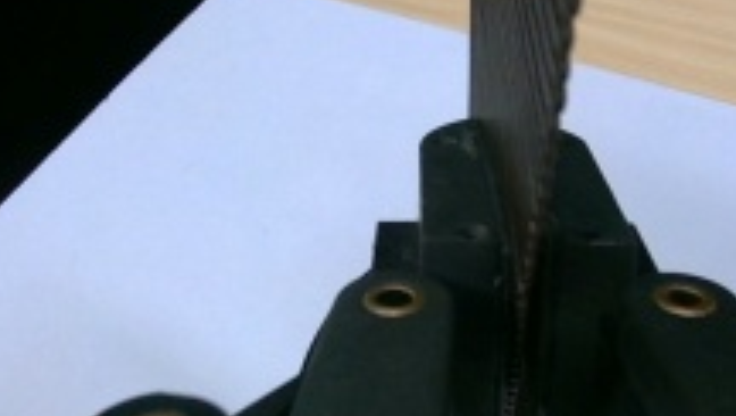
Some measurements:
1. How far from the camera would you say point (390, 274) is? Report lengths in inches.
3 inches
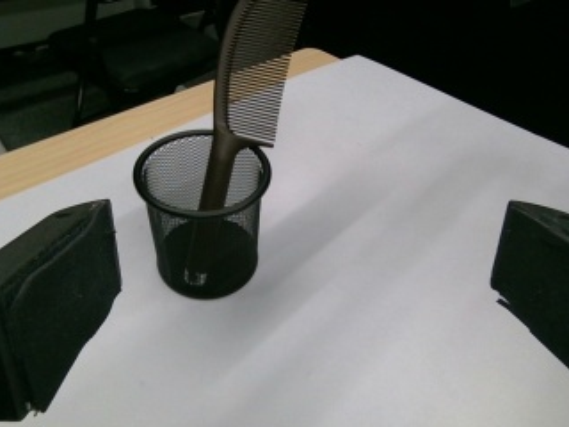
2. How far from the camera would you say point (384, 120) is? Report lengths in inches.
20 inches
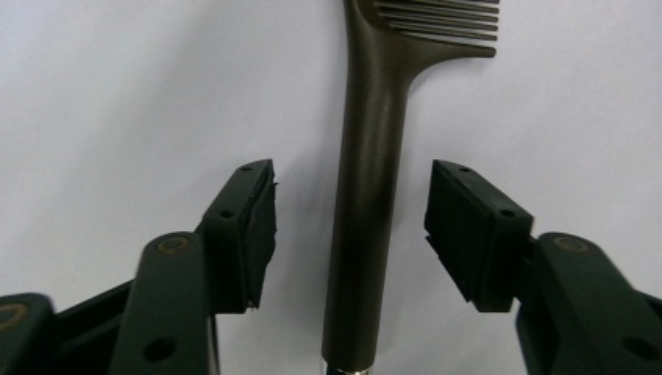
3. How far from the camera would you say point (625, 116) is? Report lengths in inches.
5 inches
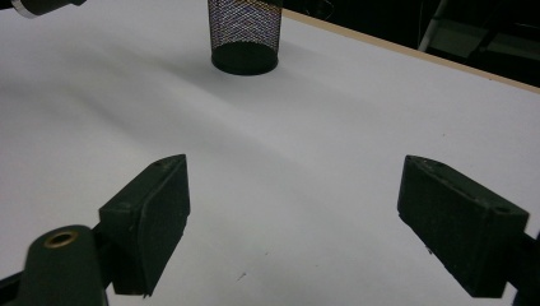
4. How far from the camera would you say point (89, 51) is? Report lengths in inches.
13 inches
